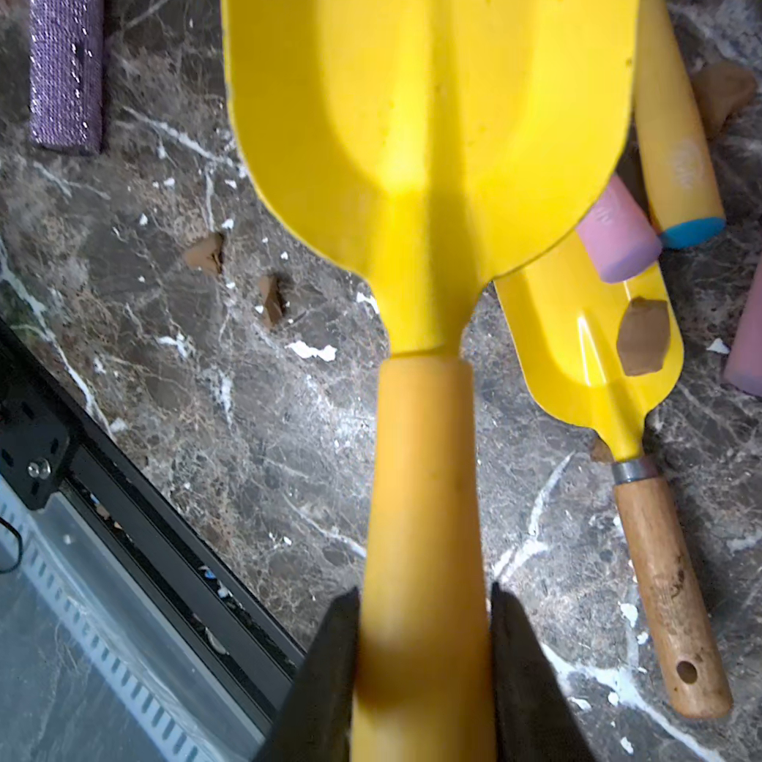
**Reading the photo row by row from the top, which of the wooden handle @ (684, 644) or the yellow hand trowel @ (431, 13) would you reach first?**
The yellow hand trowel.

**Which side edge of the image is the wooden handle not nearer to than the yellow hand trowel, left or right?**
Left.

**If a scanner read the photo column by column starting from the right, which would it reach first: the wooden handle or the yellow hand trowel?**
The wooden handle.

